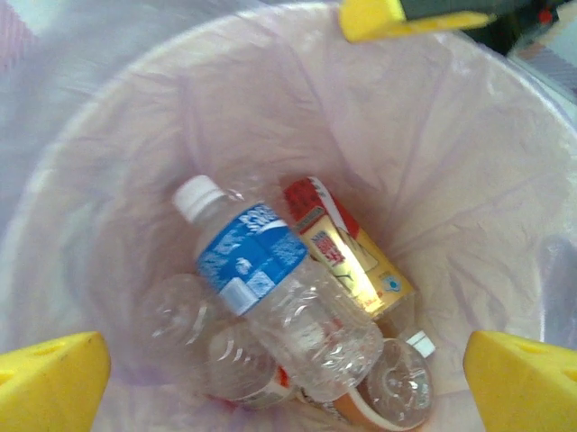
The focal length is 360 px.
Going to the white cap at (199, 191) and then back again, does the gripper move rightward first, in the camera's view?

no

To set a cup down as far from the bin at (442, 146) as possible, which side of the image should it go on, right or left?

left

